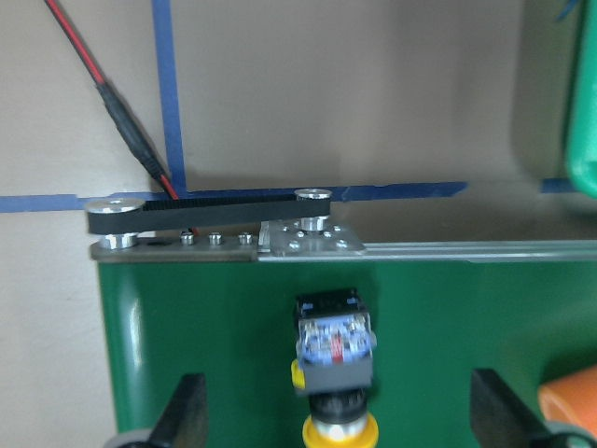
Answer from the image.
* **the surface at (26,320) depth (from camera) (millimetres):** 283
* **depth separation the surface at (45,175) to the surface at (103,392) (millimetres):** 42
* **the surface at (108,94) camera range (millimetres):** 246
